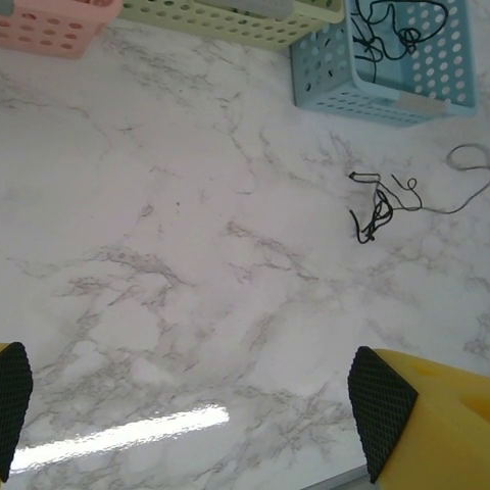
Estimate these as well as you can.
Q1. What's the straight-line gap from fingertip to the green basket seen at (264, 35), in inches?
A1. I'd put it at 14.9 inches.

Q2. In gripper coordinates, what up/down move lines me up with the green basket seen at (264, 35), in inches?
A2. The gripper should go 2.5 inches up.

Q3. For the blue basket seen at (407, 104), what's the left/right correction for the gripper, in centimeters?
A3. That's 21.1 centimeters right.

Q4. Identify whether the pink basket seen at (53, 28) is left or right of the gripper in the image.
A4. Left.

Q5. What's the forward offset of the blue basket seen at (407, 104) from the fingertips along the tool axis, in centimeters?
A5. I'd say 34.3 centimeters.

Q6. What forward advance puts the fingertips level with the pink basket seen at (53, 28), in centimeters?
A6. That'd be 23.3 centimeters.

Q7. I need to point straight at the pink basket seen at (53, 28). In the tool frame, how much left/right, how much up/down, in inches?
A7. Move 3.8 inches left and 2.8 inches up.

